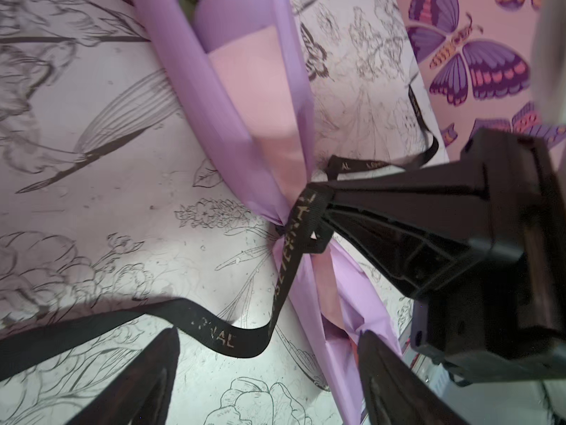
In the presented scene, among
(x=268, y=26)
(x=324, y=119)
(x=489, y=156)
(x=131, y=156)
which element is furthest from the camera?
(x=324, y=119)

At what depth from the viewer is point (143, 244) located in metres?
0.188

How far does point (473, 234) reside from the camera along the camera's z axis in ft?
0.323

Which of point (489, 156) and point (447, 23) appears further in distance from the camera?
point (447, 23)

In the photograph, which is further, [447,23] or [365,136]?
[447,23]

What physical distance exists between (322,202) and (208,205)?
5.20 inches

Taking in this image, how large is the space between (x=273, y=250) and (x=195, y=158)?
0.373ft

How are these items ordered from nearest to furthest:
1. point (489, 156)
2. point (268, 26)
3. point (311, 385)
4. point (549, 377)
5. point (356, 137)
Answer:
point (549, 377) → point (489, 156) → point (268, 26) → point (311, 385) → point (356, 137)

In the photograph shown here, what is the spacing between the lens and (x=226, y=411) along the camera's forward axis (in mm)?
210

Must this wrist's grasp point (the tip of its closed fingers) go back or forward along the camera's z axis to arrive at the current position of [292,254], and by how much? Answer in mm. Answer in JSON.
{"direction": "forward", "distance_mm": 50}

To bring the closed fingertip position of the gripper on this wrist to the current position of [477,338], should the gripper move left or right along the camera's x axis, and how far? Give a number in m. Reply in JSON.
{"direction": "right", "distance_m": 0.084}

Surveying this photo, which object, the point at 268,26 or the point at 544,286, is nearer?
the point at 544,286

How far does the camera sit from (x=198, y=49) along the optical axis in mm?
170

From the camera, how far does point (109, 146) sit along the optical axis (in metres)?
0.183

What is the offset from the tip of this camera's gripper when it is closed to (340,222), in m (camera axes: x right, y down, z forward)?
(0.041, -0.043, 0.050)

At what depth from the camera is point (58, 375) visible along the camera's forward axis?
0.149m

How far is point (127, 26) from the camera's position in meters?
0.203

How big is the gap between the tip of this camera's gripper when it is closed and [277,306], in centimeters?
7.4

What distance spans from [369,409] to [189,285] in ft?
0.535

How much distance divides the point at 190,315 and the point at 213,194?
10.3 centimetres

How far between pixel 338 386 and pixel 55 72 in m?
0.332

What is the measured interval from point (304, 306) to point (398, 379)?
16.4cm

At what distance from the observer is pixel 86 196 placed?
17.0cm

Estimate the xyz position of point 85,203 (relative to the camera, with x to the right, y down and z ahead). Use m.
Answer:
(-0.149, -0.007, 0.169)

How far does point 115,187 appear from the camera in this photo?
0.595 feet

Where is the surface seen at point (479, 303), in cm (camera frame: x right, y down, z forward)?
(8.1, 3.5, 10.5)

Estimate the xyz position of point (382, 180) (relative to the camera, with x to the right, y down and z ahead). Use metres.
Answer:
(0.051, -0.016, 0.128)
